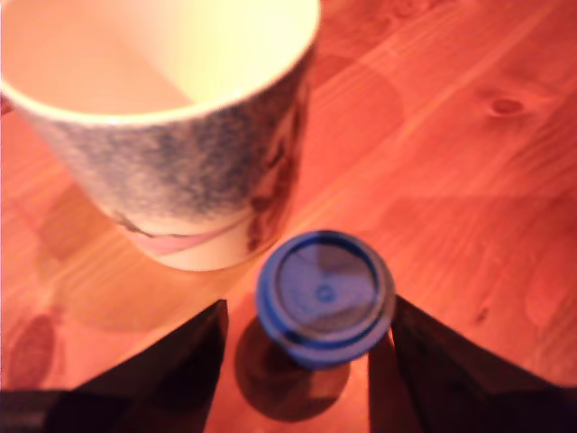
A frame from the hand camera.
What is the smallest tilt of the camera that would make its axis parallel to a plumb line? 33 deg
